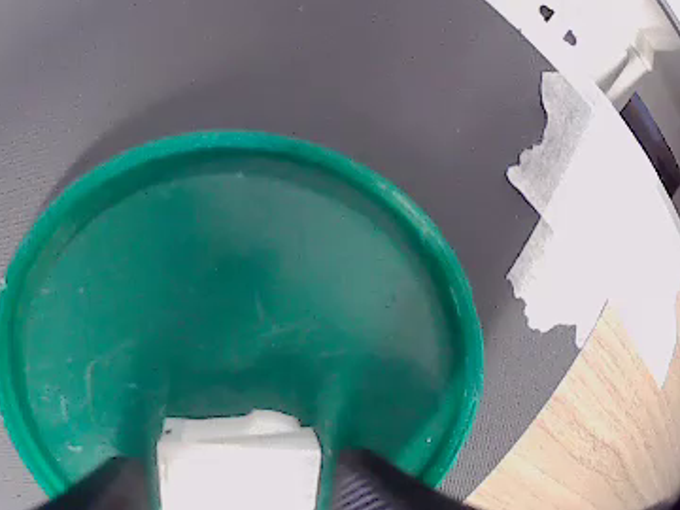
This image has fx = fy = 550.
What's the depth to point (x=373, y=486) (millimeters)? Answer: 68 mm.
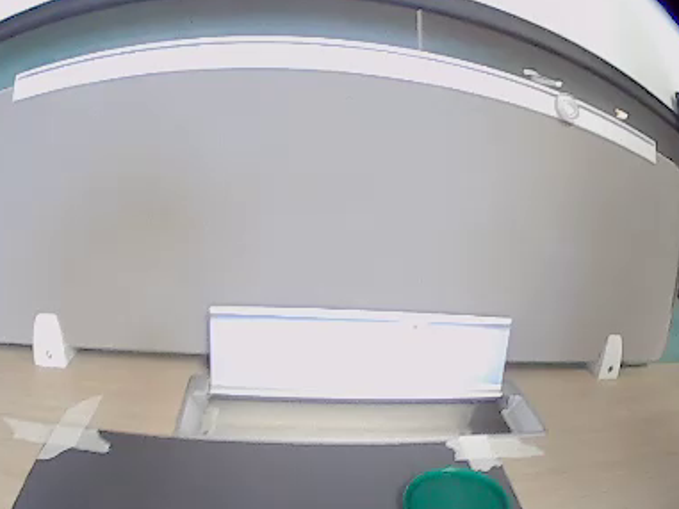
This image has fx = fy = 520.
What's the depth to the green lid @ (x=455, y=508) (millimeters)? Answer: 322 mm.
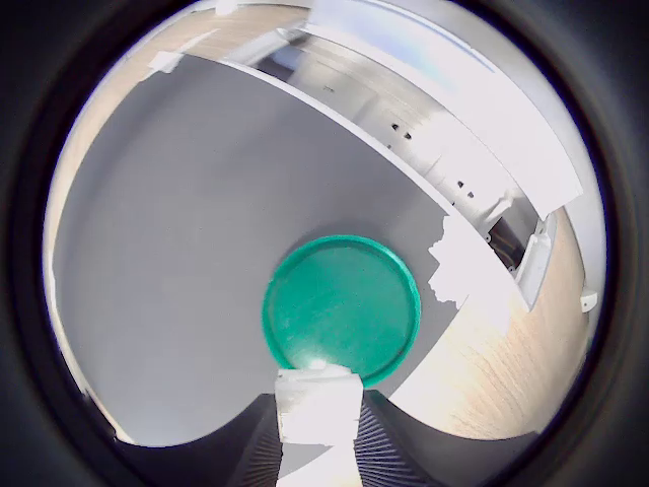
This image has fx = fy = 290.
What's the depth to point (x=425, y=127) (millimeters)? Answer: 253 mm.
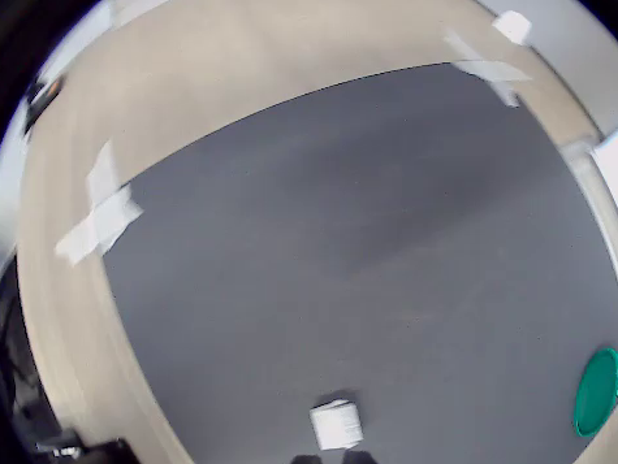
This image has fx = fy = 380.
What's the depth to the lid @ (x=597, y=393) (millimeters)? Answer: 190 mm.
